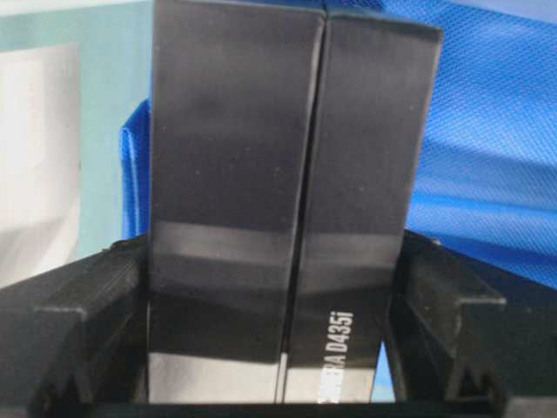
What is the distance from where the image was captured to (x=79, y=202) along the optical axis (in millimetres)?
174

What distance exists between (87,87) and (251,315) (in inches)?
3.49

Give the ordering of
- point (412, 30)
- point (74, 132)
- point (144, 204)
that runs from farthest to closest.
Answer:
point (144, 204) > point (74, 132) > point (412, 30)

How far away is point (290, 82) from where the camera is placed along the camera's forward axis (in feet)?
0.33

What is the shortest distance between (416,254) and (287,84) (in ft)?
0.15

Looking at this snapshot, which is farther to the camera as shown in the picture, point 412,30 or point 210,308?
point 210,308

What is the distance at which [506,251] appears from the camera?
203 millimetres

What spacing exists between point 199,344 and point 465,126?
0.385 feet

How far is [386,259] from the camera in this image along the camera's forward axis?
118 mm

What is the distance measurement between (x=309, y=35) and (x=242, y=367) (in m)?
0.07

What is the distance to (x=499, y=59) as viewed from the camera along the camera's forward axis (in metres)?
0.18

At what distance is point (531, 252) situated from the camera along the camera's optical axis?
201 mm

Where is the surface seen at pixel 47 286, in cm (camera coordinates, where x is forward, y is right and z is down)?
(9.8, -4.0, 1.2)

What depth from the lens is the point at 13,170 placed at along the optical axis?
0.14 m

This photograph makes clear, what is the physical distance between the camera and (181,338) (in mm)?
125

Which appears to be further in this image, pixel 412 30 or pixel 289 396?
pixel 289 396

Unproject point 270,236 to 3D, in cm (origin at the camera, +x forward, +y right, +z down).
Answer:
(11.4, -0.1, 0.4)

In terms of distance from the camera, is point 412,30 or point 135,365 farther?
point 135,365

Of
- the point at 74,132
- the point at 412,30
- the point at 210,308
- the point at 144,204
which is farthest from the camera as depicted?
the point at 144,204

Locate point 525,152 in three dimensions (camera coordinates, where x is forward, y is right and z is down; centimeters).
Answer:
(18.8, 8.3, -2.1)

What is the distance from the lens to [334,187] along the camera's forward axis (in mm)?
110

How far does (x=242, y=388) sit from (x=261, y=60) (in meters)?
0.07

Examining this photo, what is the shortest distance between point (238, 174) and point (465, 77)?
4.21 inches
